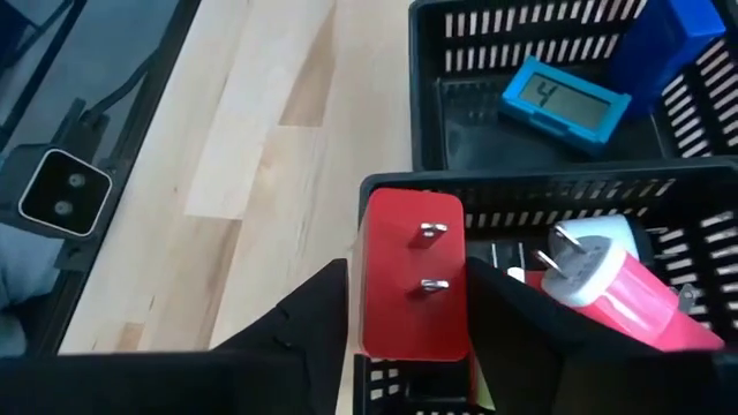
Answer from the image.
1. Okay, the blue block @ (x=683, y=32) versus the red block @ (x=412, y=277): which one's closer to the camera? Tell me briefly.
the red block
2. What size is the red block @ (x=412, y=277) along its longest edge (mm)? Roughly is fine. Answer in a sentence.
It's about 45 millimetres long.
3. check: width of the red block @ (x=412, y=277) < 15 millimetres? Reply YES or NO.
NO
